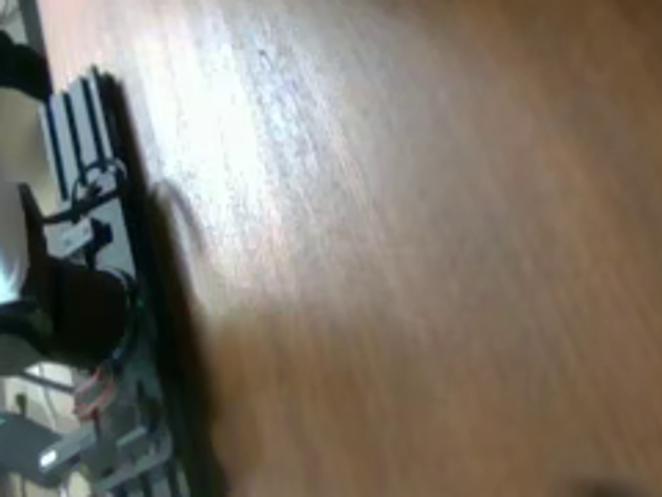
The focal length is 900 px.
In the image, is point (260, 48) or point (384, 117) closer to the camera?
point (384, 117)

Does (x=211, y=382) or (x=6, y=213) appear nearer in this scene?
(x=6, y=213)

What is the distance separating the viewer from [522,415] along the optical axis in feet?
1.438

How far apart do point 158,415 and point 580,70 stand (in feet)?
0.998

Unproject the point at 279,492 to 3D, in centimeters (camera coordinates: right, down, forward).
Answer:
(-2.9, 13.3, 50.0)

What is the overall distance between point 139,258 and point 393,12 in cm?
22.2

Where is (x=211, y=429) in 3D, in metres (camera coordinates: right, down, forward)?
(-0.072, 0.107, 0.535)

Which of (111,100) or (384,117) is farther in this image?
(111,100)

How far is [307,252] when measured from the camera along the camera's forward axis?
0.526 meters

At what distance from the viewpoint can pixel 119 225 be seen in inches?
22.83

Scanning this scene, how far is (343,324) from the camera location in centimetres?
50.3

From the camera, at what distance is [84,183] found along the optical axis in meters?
0.611

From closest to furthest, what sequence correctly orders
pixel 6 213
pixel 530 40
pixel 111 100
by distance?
pixel 6 213 → pixel 530 40 → pixel 111 100

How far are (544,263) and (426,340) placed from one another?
0.073 m

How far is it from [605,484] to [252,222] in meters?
0.251

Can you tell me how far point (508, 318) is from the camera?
45.3 cm

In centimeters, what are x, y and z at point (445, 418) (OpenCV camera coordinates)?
(5.6, 8.4, 45.9)

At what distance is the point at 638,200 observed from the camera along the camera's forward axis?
0.432 meters

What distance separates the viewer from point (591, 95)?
0.455m

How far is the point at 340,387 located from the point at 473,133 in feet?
0.506

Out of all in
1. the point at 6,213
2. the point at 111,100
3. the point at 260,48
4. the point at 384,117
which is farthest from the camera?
the point at 111,100

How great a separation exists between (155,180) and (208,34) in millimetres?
109

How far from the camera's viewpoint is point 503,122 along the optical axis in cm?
47.8
